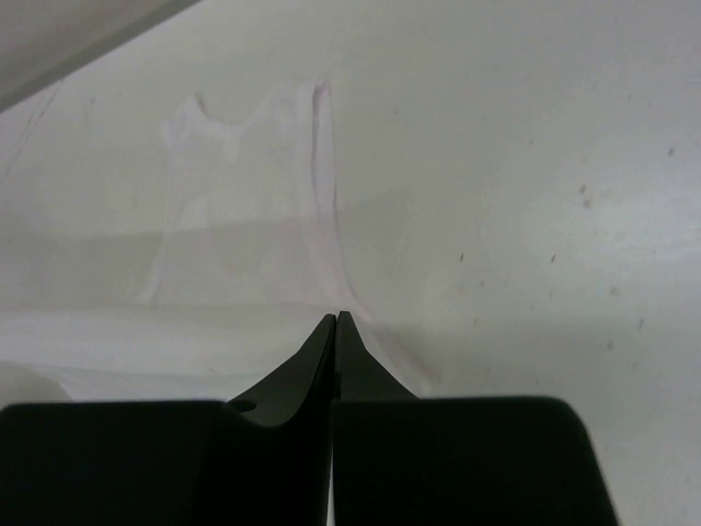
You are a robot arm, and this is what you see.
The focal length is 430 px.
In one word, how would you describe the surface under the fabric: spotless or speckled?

Speckled

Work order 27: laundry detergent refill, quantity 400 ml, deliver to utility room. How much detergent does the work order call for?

The work order calls for 400 ml of detergent.

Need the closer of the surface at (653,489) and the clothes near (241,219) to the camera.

the surface at (653,489)

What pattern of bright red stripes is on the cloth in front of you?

No red stripes; it's plain white.

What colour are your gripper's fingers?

Black.

